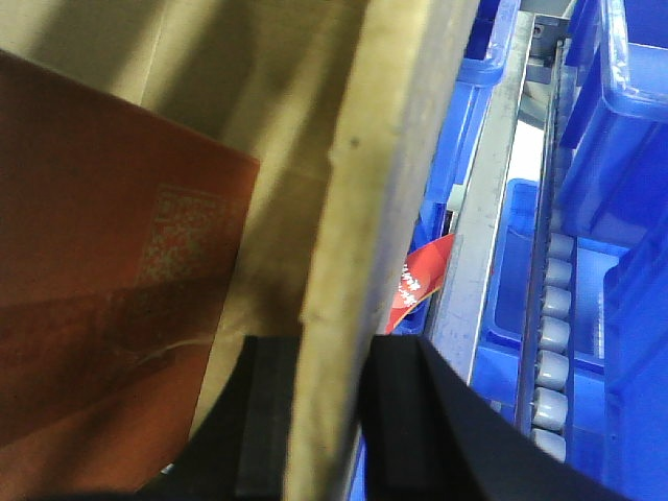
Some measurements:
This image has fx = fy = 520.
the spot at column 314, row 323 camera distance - 7 centimeters
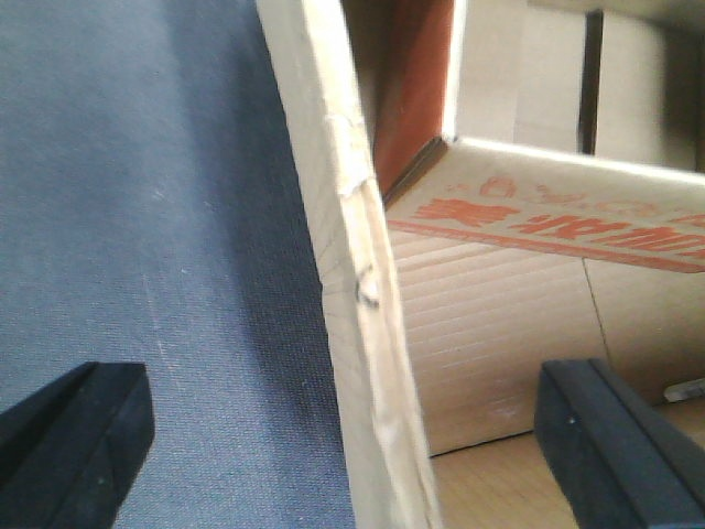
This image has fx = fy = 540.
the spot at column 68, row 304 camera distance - 28 centimeters
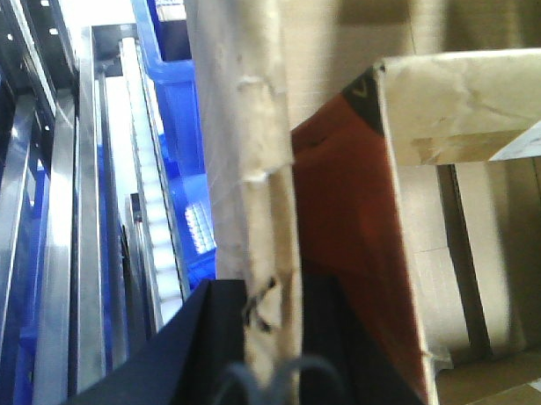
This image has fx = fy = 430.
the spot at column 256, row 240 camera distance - 8 centimeters
